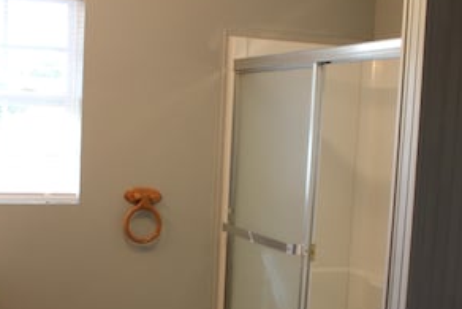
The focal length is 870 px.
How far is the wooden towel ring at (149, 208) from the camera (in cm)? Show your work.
Endpoints: (142, 186), (142, 246)
True size ~ 27.0 cm
Size in the image = 246 - 186 = 60 px
Depth = focal length * true size / size in the image = 870 * 27.0 / 60 = 391.5 cm
